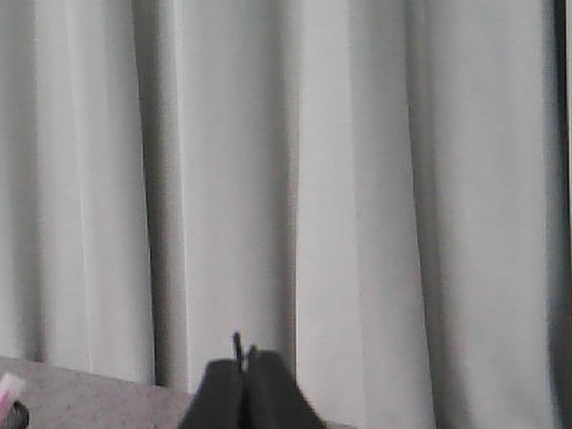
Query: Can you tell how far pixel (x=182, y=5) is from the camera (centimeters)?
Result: About 61.9 cm
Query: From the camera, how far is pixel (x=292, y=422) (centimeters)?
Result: About 8.9 cm
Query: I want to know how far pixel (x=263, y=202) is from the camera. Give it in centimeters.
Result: About 65.8 cm
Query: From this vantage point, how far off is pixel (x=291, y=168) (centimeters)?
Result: About 66.0 cm
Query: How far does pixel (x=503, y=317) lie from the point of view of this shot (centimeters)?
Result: About 61.2 cm
